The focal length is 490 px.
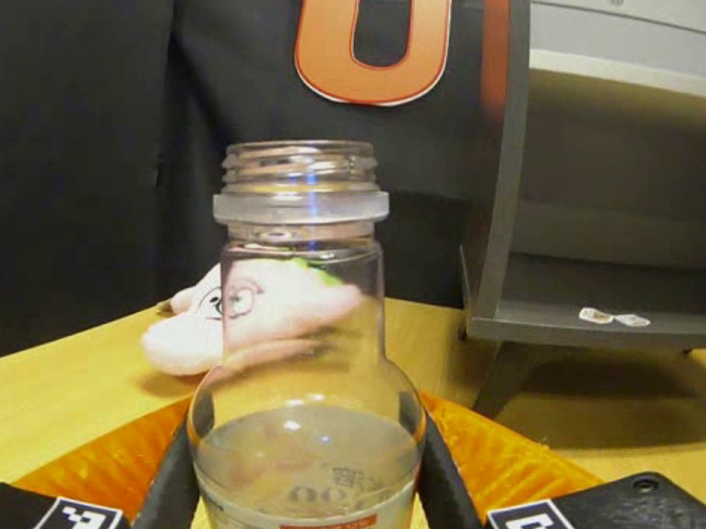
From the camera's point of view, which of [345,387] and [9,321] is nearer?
[345,387]

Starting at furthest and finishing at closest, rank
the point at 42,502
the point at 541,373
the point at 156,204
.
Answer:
1. the point at 156,204
2. the point at 541,373
3. the point at 42,502

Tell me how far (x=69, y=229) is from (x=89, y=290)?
139 mm

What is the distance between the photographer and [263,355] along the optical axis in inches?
4.00

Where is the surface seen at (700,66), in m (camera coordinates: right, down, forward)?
(0.474, -0.269, 0.455)

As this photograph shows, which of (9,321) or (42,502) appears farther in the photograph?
(9,321)

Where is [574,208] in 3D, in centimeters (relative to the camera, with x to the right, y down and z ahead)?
(26.5, -6.6, 52.1)

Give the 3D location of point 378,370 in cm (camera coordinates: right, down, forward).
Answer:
(0.6, 2.9, 11.0)

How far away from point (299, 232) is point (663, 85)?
30.1cm

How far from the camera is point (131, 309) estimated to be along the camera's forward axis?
0.871 meters

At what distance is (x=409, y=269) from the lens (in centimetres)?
76.7

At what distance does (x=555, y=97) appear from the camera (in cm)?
37.6

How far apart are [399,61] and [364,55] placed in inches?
2.41

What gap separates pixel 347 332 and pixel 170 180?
0.847 m

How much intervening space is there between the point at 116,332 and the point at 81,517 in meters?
0.487

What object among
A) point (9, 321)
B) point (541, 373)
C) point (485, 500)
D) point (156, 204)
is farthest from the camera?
point (156, 204)

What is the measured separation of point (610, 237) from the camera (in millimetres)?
522

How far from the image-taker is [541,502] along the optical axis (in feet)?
0.266

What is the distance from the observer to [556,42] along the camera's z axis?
49.2 cm

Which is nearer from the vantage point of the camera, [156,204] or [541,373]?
[541,373]

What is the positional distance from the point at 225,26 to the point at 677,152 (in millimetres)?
782

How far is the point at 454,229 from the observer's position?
73.4 centimetres

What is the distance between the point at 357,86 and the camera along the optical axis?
72.5 centimetres
